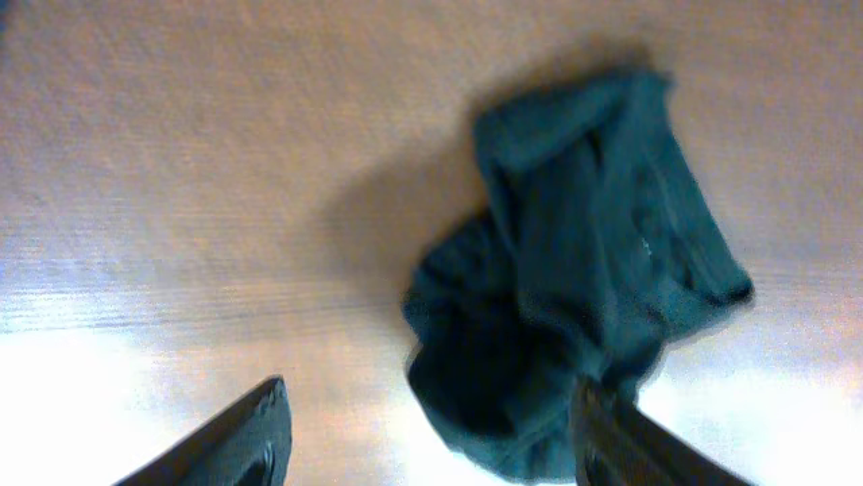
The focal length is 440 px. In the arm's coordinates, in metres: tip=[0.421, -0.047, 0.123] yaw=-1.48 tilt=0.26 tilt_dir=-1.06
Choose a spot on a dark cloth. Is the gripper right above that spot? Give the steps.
Dark cloth: pixel (588, 272)
Going straight down, the gripper lands at: (367, 222)
Error right in the image ≈ 0.091 m
Error up in the image ≈ -0.012 m
Image right, in the arm's axes = (cos(yaw), sin(yaw)) = (cos(-1.48), sin(-1.48)) = (0.091, -0.996)
Image up, in the arm's axes = (-sin(yaw), cos(yaw)) = (0.996, 0.091)
Move = error right · image right + error up · image up = 0.091 · (0.091, -0.996) + (-0.012) · (0.996, 0.091) = (-0.004, -0.092) m
Goal = tip + move = (0.421, -0.047) + (-0.004, -0.092) = (0.417, -0.139) m
Length of the move = √((-0.004)² + (-0.092)²) = 0.092 m
Lined up (within 0.02 m)? 0.092 ≥ 0.02, so no
